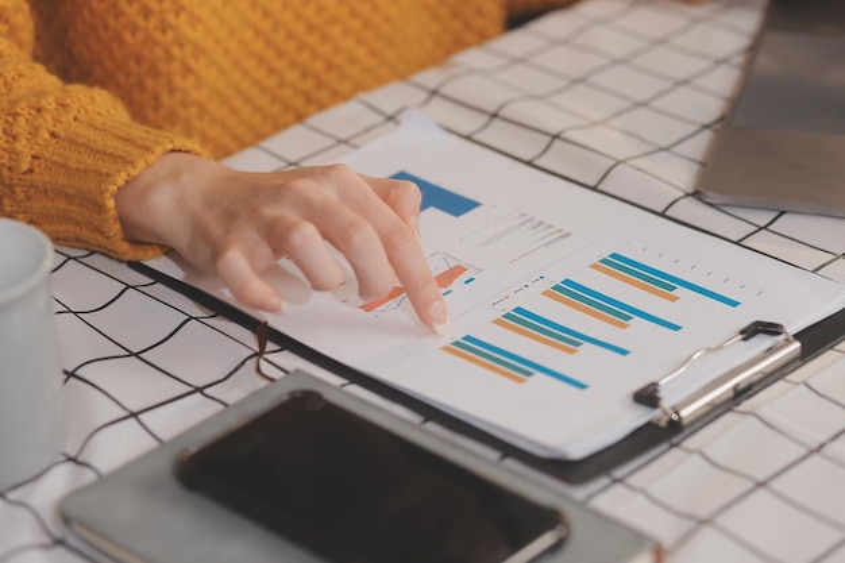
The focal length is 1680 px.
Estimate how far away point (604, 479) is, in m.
0.861
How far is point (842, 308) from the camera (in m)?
0.968
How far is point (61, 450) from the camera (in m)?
0.886
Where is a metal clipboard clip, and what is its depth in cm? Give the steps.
Position in the image: (725, 381)
Edge pixels: (652, 420), (794, 338)
Size in pixels = sqrt((794 - 652)**2 + (420 - 338)**2) = 164 px
Physical size ~ 8.8 cm
Depth = focal length * physical size / size in pixels = 1680 * 8.8 / 164 = 90.1 cm
